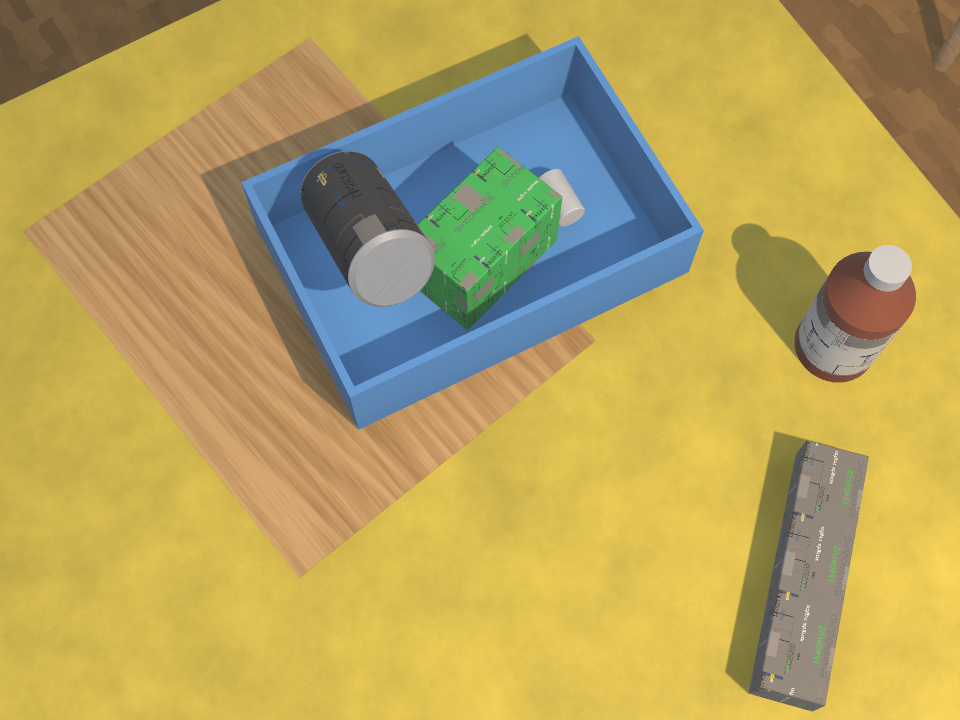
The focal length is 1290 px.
Q1. What depth would a depth sensor at the camera report for the surface at (262, 205)?
A. 25.1 centimetres
B. 103.6 centimetres
C. 12.3 centimetres
D. 51.0 centimetres
A1. B

Q2. Distance of the can at (367, 229) relative to the cylinder at (569, 197)?
A. 21.4 centimetres
B. 35.9 centimetres
A2. A

Q3. Note to self: check how much farther the cylinder at (569, 197) is from the camera than the can at (367, 229).
A. 25.1 centimetres
B. 14.5 centimetres
A3. B

Q4. Order the surface at (787, 677) and the surface at (934, 226) by distance to the camera: which is closest?
A. the surface at (787, 677)
B. the surface at (934, 226)
A4. A

Q5. More than 54 centimetres between the camera and the box at (488, 235)?
A. Yes
B. No
A5. A

Q6. How much is the distance from the box at (488, 235) to the surface at (416, 351)?
A. 16.3 centimetres
B. 11.5 centimetres
A6. B

